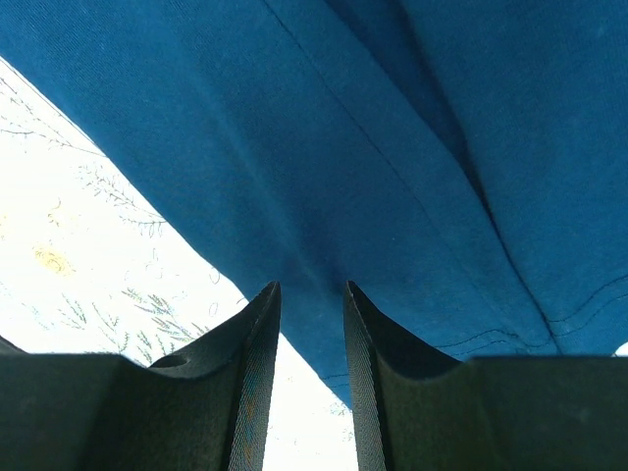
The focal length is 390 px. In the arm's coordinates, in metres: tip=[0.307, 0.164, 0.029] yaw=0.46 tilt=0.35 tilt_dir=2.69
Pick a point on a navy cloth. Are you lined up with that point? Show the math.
Navy cloth: pixel (426, 151)
Where the gripper would land: (315, 275)
Error right in the image ≈ 0.035 m
Error up in the image ≈ 0.056 m
Image right, in the arm's axes = (cos(yaw), sin(yaw)) = (cos(0.46), sin(0.46)) = (0.896, 0.444)
Image up, in the arm's axes = (-sin(yaw), cos(yaw)) = (-0.444, 0.896)
Move = error right * image right + error up * image up = 0.035 * (0.896, 0.444) + 0.056 * (-0.444, 0.896) = (0.006, 0.066) m
New position = tip + move = (0.307, 0.164) + (0.006, 0.066) = (0.313, 0.230) m
Distance to move = sqrt(0.006^2 + 0.066^2) = 0.066 m
Lined up (within 0.02 m)? 0.066 >= 0.02, so no
